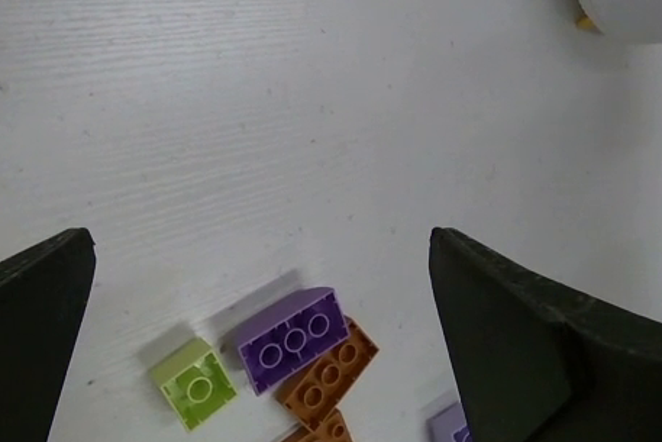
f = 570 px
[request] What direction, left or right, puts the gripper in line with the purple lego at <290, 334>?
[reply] Easy: right.
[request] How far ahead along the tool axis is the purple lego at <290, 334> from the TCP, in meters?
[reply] Still 0.049 meters.
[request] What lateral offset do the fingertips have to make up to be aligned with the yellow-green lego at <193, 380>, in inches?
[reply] It's 1.4 inches left.
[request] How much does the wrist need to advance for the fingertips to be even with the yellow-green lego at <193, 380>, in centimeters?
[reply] 1.8 centimeters from the fingertips.
